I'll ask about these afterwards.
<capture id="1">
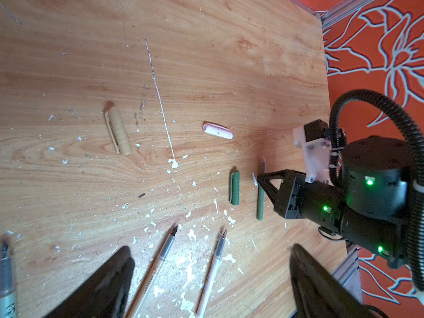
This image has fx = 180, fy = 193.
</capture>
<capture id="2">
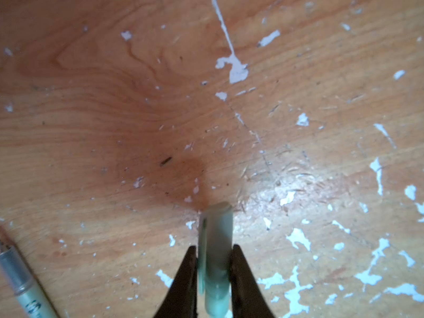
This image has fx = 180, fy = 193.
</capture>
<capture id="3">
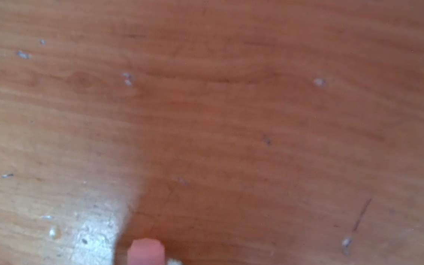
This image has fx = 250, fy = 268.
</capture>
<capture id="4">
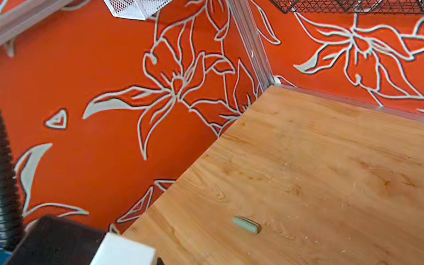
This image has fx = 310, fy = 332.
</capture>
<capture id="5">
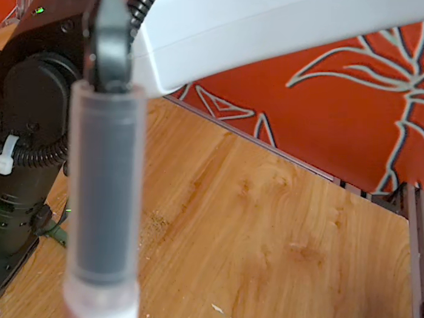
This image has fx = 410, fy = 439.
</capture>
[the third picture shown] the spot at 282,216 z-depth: 3.7 inches.
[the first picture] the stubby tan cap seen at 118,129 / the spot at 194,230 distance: 7.0 inches.
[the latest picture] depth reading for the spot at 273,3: 7.4 inches.
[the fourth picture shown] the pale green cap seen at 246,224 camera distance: 22.8 inches.
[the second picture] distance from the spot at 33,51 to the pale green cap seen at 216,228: 5.0 inches.
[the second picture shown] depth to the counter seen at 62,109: 3.9 inches.
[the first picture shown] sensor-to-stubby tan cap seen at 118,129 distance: 8.7 inches.
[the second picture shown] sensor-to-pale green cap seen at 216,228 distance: 3.4 inches.
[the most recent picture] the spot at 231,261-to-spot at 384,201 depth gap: 9.7 inches.
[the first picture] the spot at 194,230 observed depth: 11.2 inches.
